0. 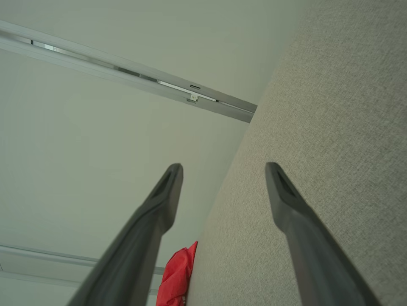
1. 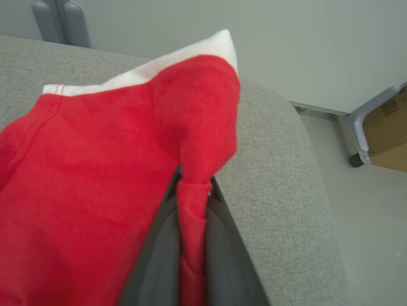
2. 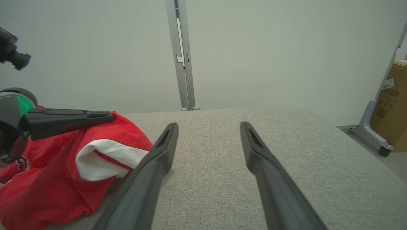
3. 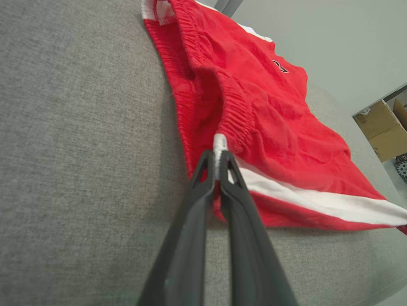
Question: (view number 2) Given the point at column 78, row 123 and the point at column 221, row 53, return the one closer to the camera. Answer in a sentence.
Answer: The point at column 78, row 123 is closer to the camera.

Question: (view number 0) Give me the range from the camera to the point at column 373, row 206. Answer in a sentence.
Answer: I'd estimate 138 millimeters.

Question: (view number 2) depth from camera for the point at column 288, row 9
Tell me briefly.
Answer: Roughly 555 millimeters.

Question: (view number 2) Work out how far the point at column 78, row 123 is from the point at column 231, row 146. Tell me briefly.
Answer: About 241 millimeters apart.

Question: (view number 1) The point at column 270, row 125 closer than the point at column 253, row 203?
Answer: No

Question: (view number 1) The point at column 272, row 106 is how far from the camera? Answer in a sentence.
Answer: The point at column 272, row 106 sits about 249 millimeters away.

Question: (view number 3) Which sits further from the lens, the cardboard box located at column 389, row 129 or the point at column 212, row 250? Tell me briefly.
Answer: Looks like the cardboard box located at column 389, row 129.

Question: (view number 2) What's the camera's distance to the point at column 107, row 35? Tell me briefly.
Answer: 598 millimeters or so.

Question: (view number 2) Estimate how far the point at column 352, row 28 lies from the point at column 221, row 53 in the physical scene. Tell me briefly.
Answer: Looks like 492 millimeters.

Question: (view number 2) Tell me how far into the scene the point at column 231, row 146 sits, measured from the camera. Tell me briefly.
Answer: Roughly 302 millimeters.

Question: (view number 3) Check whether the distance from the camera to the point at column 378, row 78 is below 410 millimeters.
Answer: No

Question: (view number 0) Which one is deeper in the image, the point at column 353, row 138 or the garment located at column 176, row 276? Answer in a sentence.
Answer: The garment located at column 176, row 276 is deeper.

